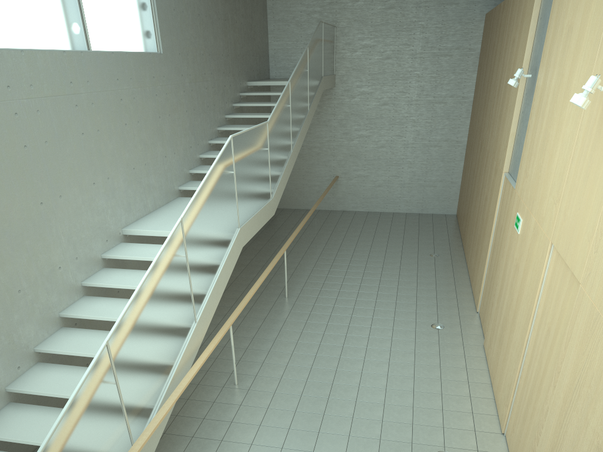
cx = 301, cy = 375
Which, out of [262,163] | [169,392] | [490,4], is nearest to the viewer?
[169,392]

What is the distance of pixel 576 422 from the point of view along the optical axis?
3170mm

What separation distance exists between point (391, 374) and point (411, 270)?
375 cm

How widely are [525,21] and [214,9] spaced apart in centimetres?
514

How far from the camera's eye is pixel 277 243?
10.8m

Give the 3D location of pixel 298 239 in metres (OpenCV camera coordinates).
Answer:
(-0.07, -3.00, 11.03)

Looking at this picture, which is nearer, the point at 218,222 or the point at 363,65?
the point at 218,222

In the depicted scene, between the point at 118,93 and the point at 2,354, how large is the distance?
11.5 ft

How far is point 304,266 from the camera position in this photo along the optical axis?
31.5 feet

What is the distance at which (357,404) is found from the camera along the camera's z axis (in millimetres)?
5717

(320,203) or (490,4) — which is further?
(320,203)

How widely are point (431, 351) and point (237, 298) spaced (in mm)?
3408

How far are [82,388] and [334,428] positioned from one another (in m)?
2.78

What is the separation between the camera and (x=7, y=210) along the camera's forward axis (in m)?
4.49

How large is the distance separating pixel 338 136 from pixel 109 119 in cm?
764

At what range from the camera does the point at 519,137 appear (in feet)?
20.3

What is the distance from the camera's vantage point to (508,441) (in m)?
5.04

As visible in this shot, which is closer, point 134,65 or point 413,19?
point 134,65

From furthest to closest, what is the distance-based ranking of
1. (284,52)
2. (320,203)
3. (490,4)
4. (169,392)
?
(320,203)
(284,52)
(490,4)
(169,392)

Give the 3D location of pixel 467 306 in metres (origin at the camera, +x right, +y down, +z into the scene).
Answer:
(2.63, -1.10, 7.93)

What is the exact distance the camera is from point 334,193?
12.9 metres

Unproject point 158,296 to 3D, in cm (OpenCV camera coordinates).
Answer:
(-120, -66, 419)

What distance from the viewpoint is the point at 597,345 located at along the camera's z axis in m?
2.96
